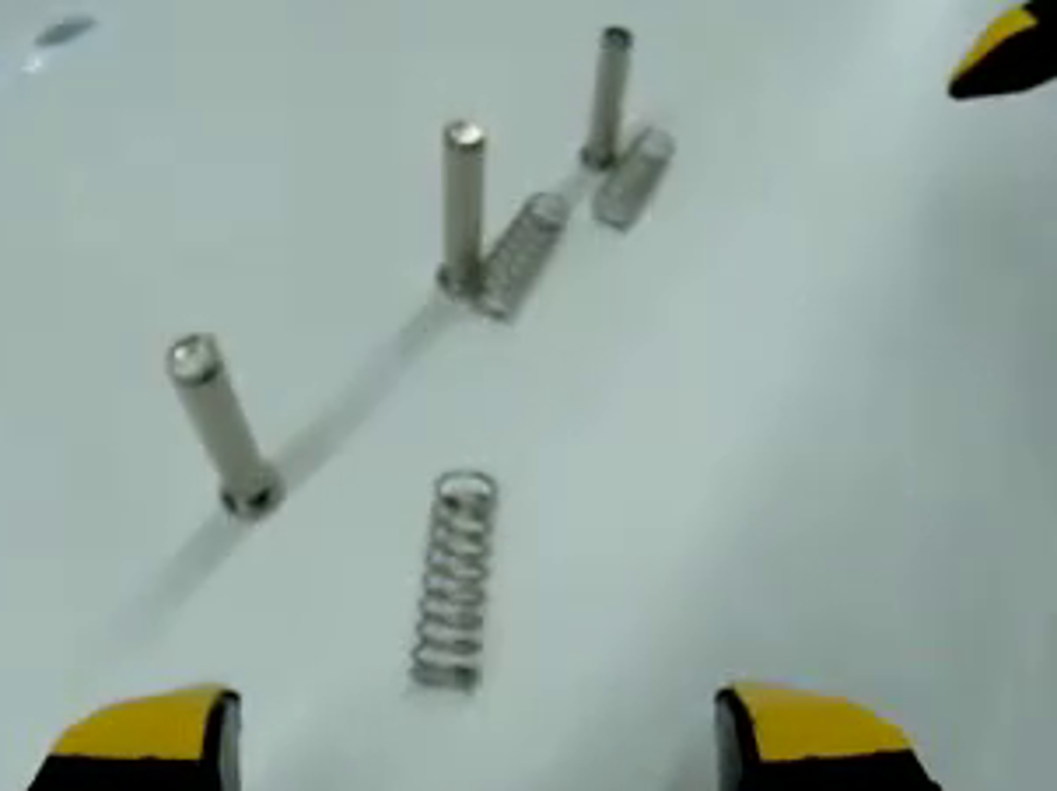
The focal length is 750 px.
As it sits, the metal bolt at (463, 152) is 5.7cm tall.
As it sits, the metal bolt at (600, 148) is 5.2cm tall.
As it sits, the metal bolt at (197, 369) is 5.8cm tall.
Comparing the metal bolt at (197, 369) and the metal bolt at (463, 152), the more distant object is the metal bolt at (463, 152).
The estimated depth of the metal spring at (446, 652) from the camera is 16.1cm.
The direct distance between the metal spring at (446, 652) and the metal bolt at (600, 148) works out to 19.5cm.
